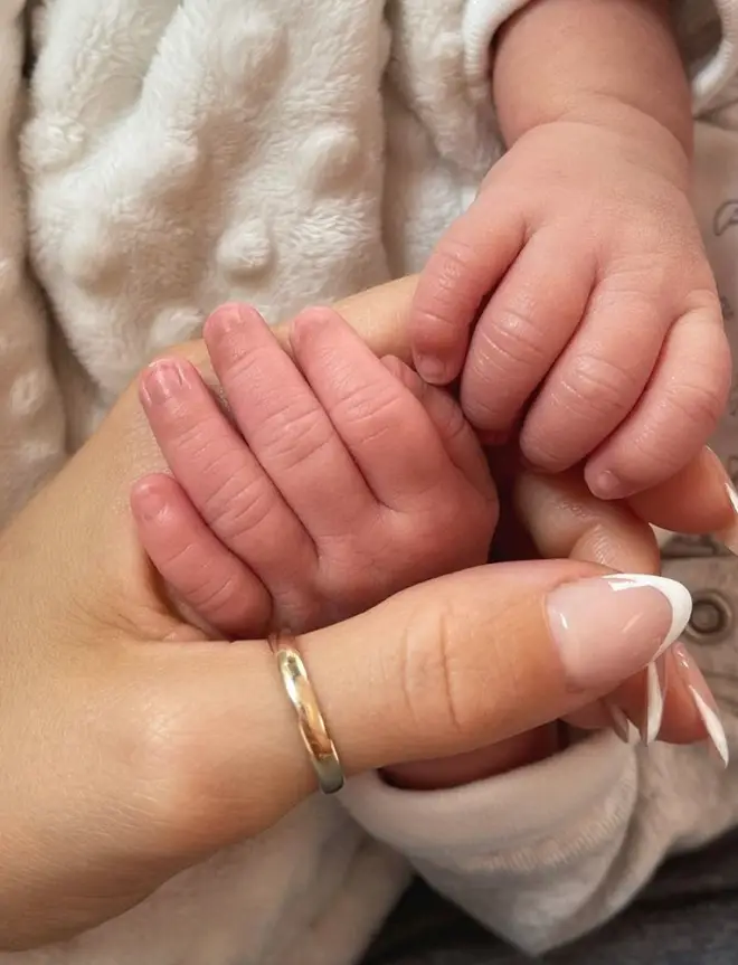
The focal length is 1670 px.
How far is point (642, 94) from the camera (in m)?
0.26
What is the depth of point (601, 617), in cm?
20.3
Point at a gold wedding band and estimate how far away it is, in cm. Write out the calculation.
Location: (308, 713)
Edges: (278, 633), (334, 793)
Apparent size = sqrt((334 - 278)^2 + (793 - 633)^2) = 170 px
True size ≈ 2.1 cm
Distance = focal length * true size / apparent size = 1670 * 2.1 / 170 = 20.6 cm
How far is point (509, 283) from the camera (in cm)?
21.9
